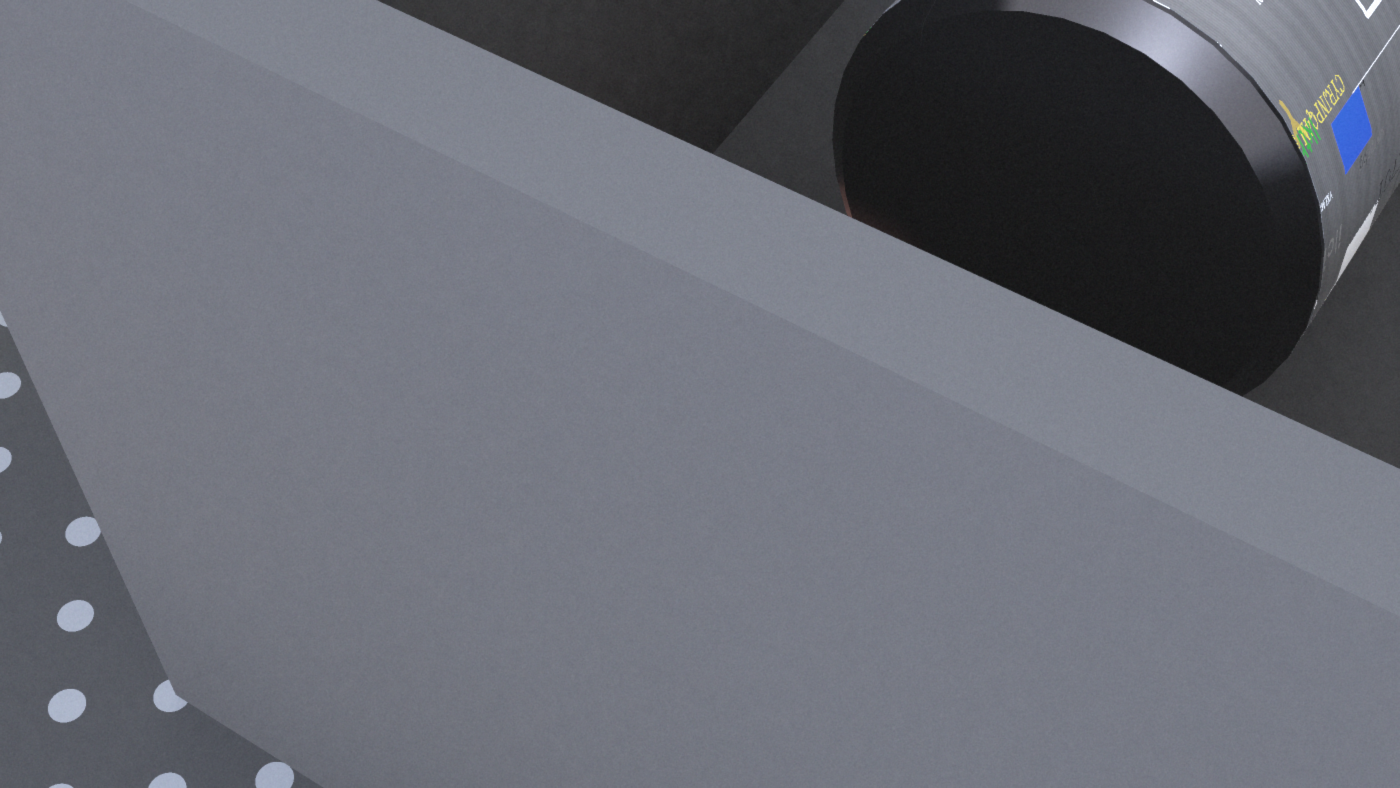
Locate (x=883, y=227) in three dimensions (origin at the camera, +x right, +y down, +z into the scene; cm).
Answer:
(2.7, -2.5, 27.9)

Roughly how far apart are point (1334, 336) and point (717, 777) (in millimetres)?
194

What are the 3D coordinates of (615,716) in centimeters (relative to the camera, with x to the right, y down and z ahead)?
(-1.0, 3.7, 21.3)

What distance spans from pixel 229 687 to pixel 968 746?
154mm

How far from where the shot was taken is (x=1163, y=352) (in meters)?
0.263

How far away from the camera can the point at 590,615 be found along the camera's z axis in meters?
0.198

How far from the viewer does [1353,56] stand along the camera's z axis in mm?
249

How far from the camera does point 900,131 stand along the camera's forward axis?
266 mm

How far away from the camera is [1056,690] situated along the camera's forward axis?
0.157 m

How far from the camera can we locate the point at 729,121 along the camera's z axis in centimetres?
38.1

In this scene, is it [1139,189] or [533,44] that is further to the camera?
[533,44]

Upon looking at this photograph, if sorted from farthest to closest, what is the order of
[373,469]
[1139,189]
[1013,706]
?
[1139,189], [373,469], [1013,706]

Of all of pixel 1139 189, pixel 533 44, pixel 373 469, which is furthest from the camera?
pixel 533 44

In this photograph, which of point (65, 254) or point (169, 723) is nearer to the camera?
point (65, 254)

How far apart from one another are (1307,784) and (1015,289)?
0.439 ft

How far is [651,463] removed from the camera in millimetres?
167

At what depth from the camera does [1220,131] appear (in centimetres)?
23.6

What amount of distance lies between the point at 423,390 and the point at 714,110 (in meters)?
0.200

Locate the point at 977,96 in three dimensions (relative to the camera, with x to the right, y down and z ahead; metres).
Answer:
(0.038, -0.040, 0.254)

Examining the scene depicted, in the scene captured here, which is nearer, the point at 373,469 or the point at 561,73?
the point at 373,469

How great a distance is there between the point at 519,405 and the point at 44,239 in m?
0.067

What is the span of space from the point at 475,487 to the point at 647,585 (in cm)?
2.1

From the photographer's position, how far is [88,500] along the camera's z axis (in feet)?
0.864
